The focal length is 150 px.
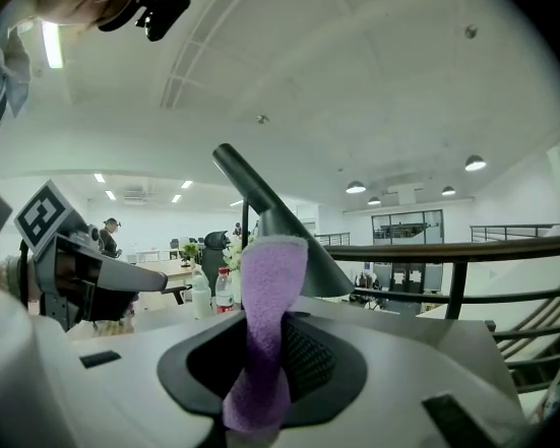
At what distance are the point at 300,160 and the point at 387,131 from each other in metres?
2.287

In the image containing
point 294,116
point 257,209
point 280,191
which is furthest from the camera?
point 280,191

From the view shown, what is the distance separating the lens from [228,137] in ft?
8.754

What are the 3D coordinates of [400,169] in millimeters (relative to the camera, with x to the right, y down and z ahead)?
(3974, -1828, 4266)

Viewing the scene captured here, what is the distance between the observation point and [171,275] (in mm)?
1232

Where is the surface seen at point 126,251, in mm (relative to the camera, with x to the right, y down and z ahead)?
(-5413, 899, 3848)

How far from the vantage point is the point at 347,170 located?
4.626 m

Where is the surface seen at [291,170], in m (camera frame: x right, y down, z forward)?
(0.298, -1.387, 3.859)

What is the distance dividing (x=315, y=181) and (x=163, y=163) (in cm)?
396.2

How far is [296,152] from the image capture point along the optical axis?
154.18 inches

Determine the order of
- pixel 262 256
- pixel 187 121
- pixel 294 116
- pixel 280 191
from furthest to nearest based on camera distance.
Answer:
pixel 280 191, pixel 294 116, pixel 187 121, pixel 262 256

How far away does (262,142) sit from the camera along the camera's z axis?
3203 millimetres

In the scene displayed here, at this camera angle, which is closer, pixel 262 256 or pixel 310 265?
pixel 262 256

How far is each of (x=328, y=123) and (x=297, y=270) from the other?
3.744m

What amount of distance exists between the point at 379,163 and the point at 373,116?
1.880 meters

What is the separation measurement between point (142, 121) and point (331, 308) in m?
3.258

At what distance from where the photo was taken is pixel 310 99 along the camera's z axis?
238.1 centimetres

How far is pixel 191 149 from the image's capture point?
223.0 centimetres

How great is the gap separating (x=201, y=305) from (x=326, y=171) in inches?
198.84

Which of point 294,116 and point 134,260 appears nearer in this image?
point 294,116

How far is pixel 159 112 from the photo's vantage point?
176.3 centimetres

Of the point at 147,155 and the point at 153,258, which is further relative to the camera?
the point at 153,258

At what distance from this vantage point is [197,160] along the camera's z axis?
2.328 m
